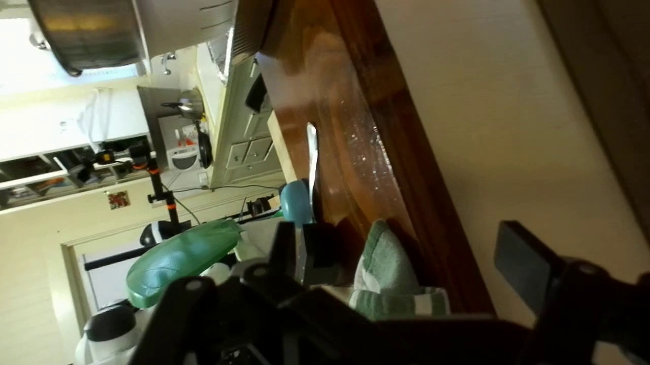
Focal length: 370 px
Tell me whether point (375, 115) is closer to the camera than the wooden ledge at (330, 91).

Yes

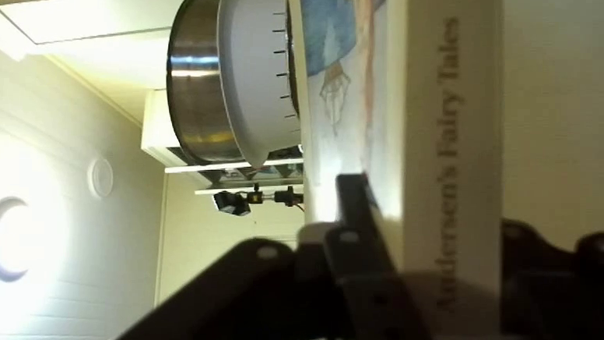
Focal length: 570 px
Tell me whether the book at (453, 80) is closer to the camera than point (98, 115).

Yes

